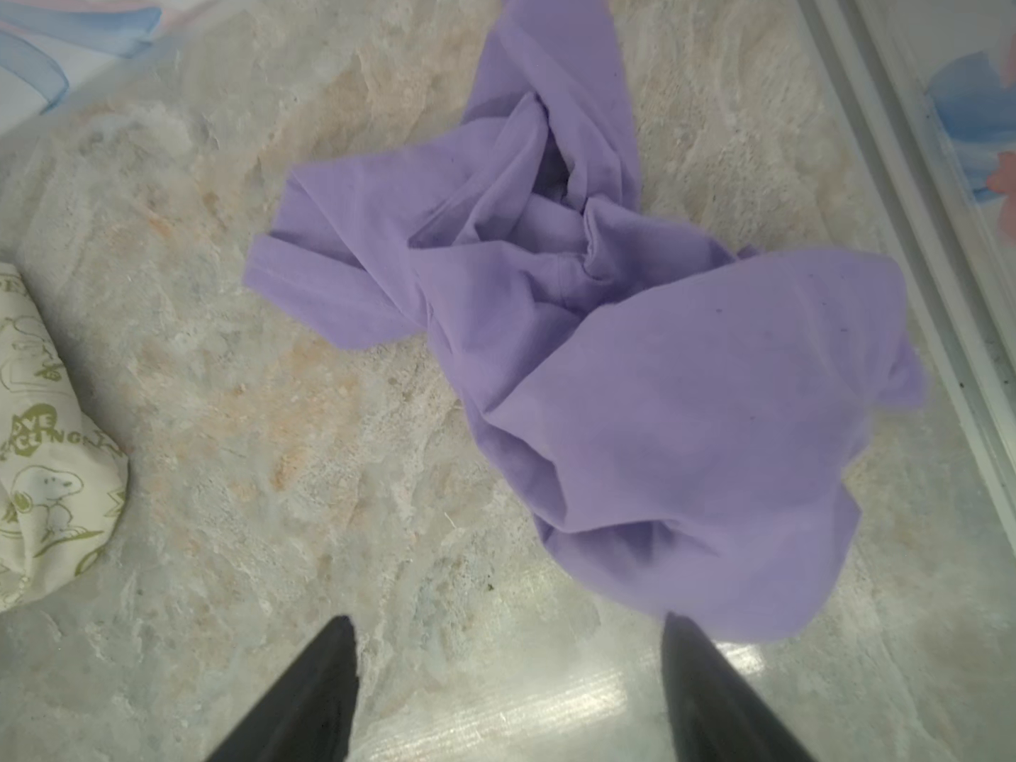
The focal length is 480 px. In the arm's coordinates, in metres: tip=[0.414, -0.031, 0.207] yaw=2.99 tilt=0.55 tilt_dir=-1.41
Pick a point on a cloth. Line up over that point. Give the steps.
Cloth: at (605, 366)
Spot straight below the gripper: (554, 504)
Gap right in the image: about 0.023 m
Gap up in the image: about 0.057 m
Image right, in the arm's axes = (cos(yaw), sin(yaw)) = (cos(2.99), sin(2.99)) = (-0.989, 0.151)
Image up, in the arm's axes = (-sin(yaw), cos(yaw)) = (-0.151, -0.989)
Move = gap right * image right + gap up * image up = 0.023 * (-0.989, 0.151) + 0.057 * (-0.151, -0.989) = (-0.031, -0.053) m
Target = tip + move = (0.414, -0.031) + (-0.031, -0.053) = (0.383, -0.084) m
Distance to move = sqrt((-0.031)^2 + (-0.053)^2) = 0.061 m
Lined up before the move (within 0.02 m)? 0.061 >= 0.02, so no
